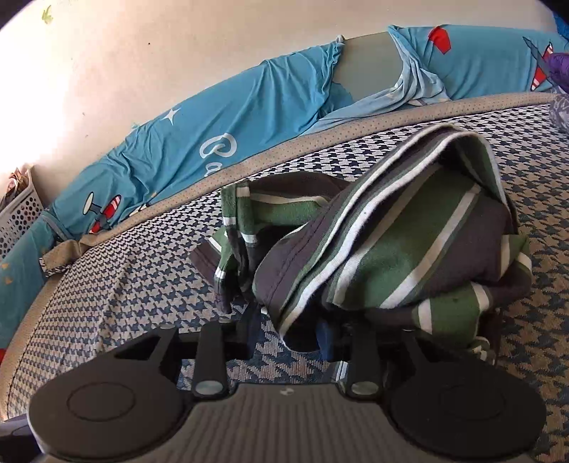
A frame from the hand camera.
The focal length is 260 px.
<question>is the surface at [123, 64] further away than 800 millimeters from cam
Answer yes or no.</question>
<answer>no</answer>
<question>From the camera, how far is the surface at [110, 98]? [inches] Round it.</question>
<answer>18 inches</answer>
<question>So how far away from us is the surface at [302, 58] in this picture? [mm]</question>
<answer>377 millimeters</answer>
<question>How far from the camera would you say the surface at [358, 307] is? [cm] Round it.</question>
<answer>10 centimeters</answer>
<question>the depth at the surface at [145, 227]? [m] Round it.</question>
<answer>0.47 meters</answer>
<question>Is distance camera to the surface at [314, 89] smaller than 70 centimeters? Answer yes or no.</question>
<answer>yes</answer>
